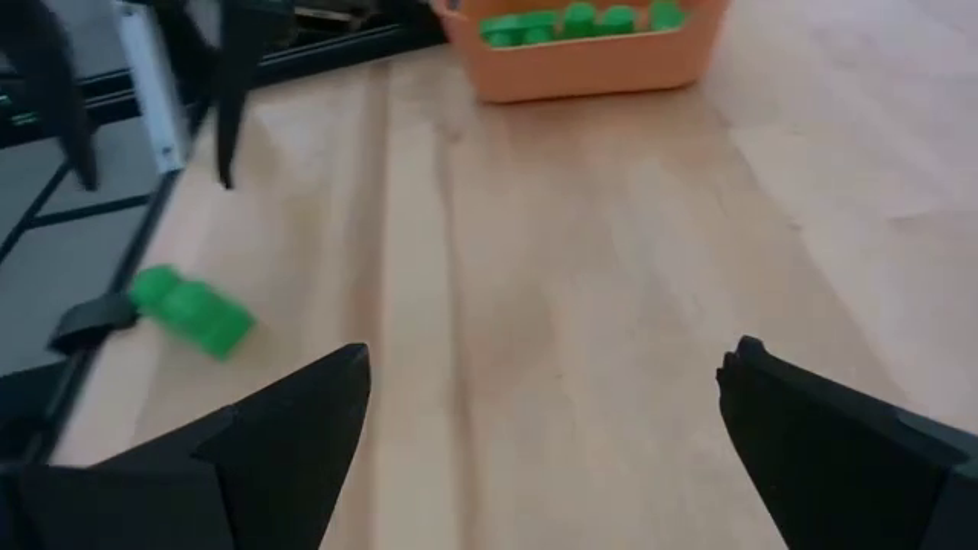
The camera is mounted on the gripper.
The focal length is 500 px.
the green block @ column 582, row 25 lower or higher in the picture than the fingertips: higher
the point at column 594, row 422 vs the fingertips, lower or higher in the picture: lower
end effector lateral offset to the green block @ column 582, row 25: 2.3 inches right
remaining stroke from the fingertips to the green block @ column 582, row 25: 12.9 inches
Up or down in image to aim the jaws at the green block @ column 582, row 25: up
